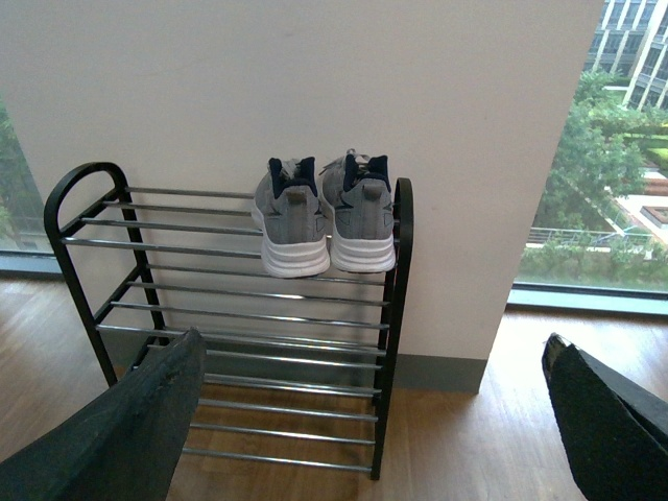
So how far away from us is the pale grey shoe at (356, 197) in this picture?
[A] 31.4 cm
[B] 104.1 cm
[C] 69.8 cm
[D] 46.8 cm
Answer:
D
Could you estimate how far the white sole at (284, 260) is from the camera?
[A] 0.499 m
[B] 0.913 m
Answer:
A
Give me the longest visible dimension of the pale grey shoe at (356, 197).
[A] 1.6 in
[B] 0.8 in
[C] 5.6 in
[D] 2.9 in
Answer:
C
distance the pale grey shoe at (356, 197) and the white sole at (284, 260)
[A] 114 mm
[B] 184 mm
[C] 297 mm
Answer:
A
